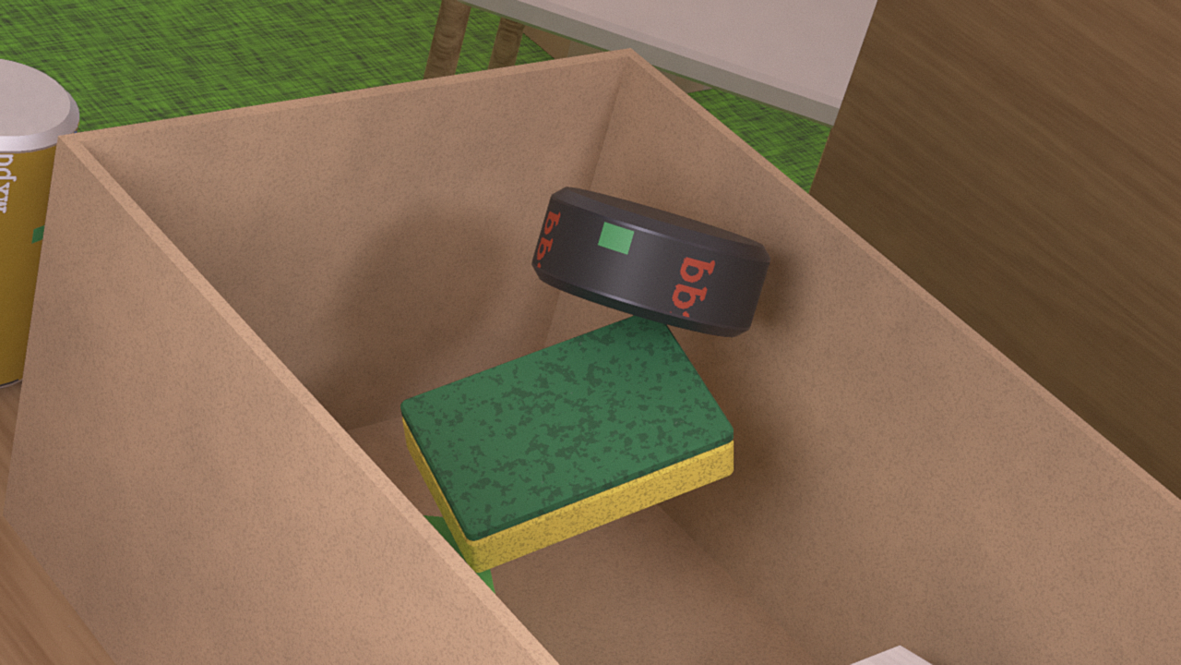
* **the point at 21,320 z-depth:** 96.3 centimetres
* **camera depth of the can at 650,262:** 86.0 centimetres
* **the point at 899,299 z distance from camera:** 89.2 centimetres
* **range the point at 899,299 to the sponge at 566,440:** 13.4 centimetres
